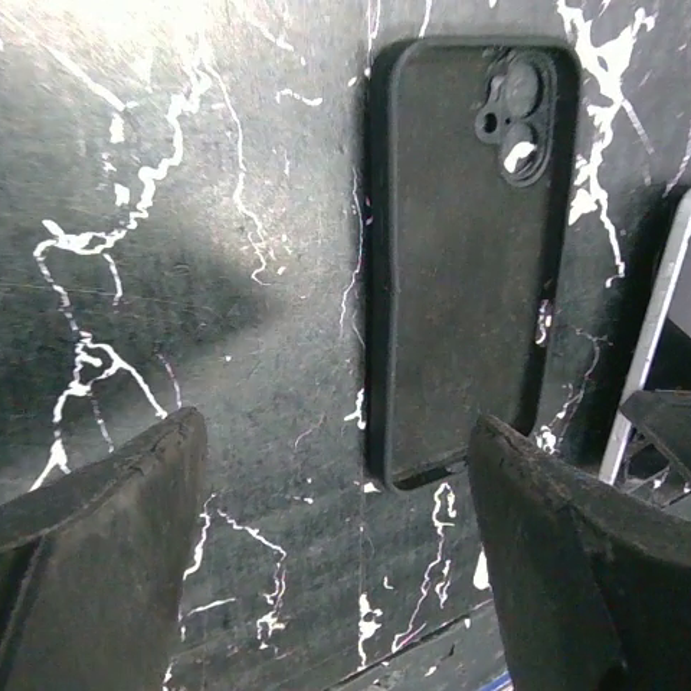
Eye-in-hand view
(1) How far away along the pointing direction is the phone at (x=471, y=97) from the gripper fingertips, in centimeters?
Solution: Around 9.9 centimeters to go.
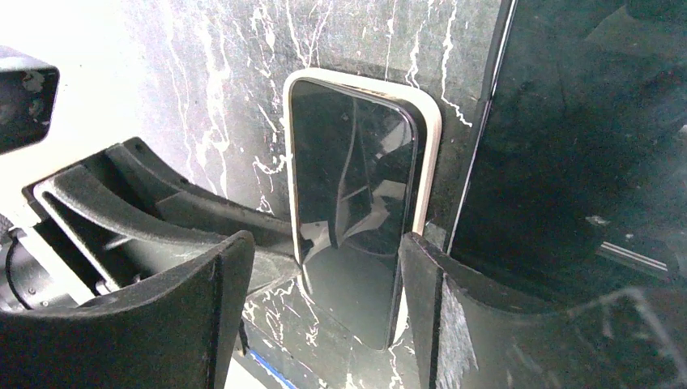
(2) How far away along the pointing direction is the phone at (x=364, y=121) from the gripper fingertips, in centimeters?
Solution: Around 3.2 centimeters to go.
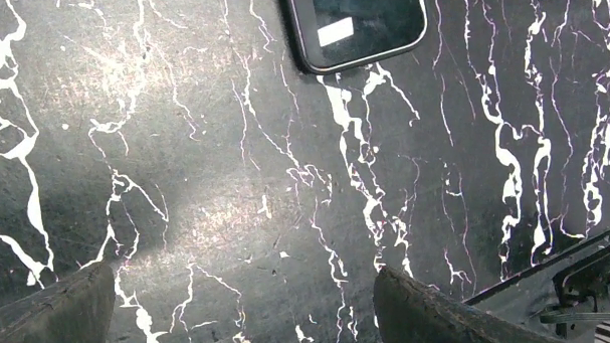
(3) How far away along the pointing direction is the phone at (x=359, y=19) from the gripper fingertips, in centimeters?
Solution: Around 18.7 centimeters to go.
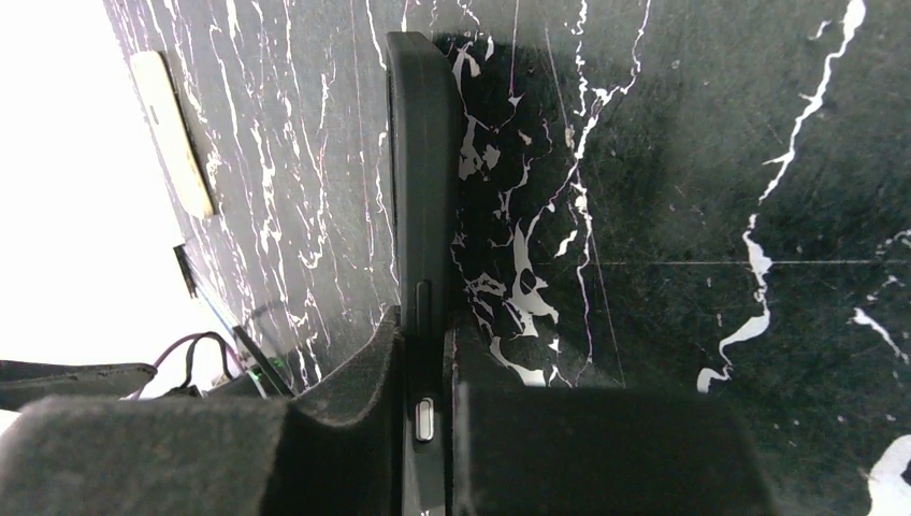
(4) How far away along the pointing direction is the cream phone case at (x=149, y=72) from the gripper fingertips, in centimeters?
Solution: Around 32.0 centimeters to go.
